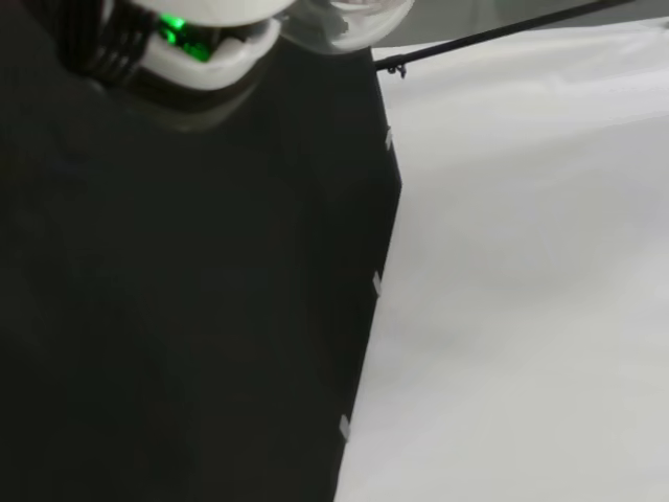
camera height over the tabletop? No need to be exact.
11in.
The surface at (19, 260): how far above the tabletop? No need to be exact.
0in.
